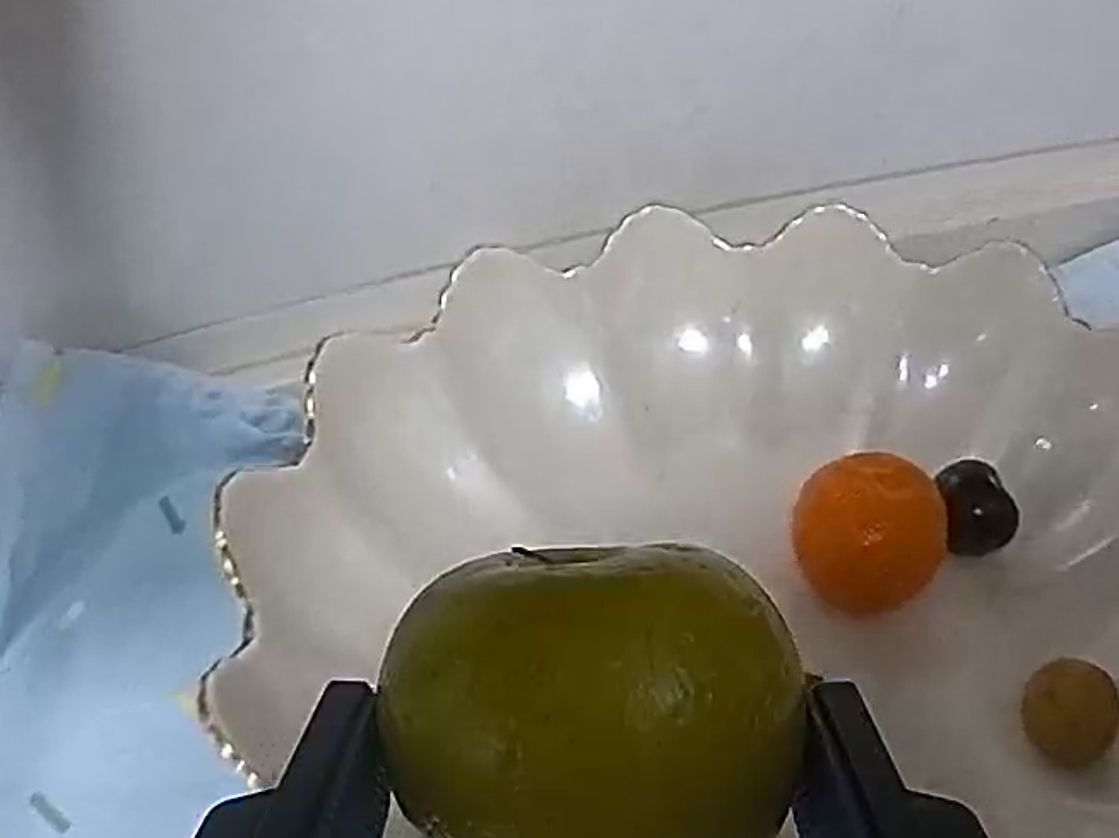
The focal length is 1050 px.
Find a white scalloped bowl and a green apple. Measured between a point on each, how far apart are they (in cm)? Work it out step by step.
White scalloped bowl: at (663, 390), depth ≈ 34.5 cm
Green apple: at (586, 714), depth ≈ 9.5 cm
Gap in the image plane ≈ 4.8 cm
Depth gap = 34.5 − 9.5 = 25.0 cm
Distance = √(gap in the image plane² + depth gap²) = √(4.8² + 25.0²) = 25.5 cm
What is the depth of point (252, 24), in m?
0.276
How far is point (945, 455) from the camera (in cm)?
32.6
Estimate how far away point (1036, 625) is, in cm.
28.1
